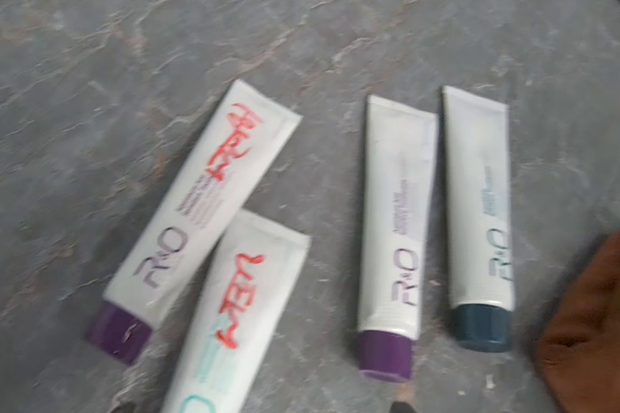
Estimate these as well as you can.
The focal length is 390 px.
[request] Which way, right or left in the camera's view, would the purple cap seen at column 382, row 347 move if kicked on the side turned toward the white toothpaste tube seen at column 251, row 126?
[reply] right
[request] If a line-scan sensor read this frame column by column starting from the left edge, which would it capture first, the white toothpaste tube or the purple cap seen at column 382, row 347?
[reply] the white toothpaste tube
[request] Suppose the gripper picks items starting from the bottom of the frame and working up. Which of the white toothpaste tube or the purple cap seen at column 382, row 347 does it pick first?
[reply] the purple cap
